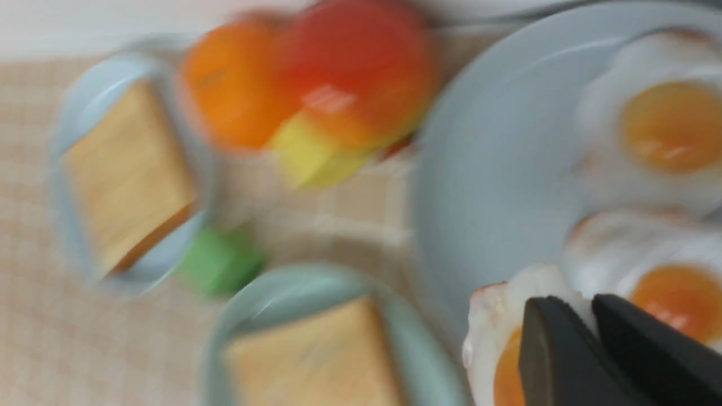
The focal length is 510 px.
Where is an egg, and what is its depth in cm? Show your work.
Location: (650, 103)
Edges: (649, 34), (649, 206)
Span in pixels = 206 − 34 = 172 px
Physical span ≈ 7.1 cm
Depth = focal length × physical span ÷ span in pixels = 510 × 7.1 ÷ 172 = 21.1 cm
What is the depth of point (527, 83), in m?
0.245
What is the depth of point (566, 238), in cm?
23.8
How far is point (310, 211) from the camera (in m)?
0.323
